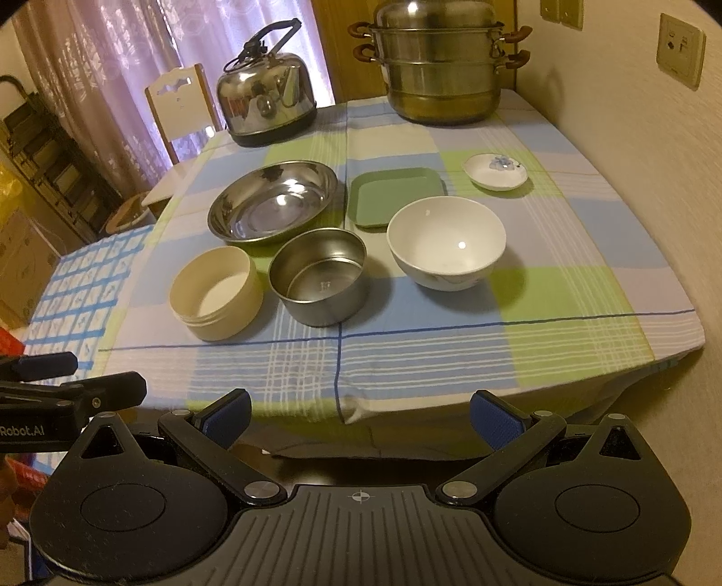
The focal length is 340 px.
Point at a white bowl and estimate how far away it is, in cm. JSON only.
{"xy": [446, 241], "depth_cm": 36.6}
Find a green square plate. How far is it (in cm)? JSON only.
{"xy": [394, 195], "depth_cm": 47.7}
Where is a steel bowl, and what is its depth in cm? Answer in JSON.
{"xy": [321, 275], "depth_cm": 40.4}
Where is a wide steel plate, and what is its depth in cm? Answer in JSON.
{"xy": [273, 202], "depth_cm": 52.0}
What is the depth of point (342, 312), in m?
0.353
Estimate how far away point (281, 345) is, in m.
0.361
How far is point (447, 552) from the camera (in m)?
0.041
